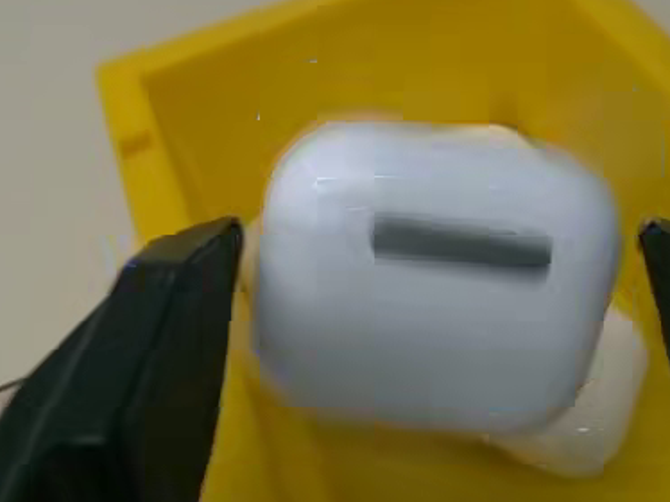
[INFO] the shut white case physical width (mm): 46
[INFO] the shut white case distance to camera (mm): 90
